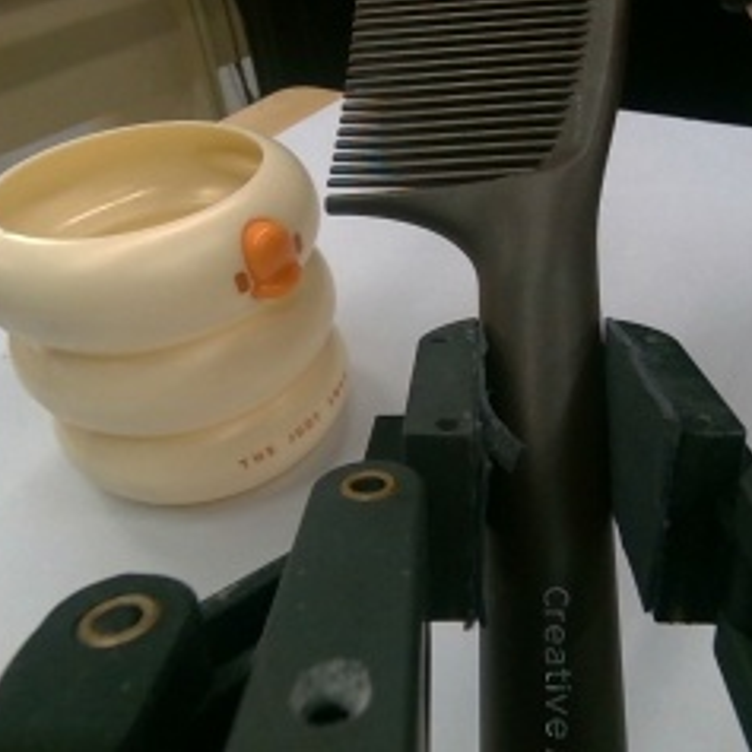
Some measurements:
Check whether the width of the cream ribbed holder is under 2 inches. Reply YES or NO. NO
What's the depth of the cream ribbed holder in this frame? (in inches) 6.9 inches
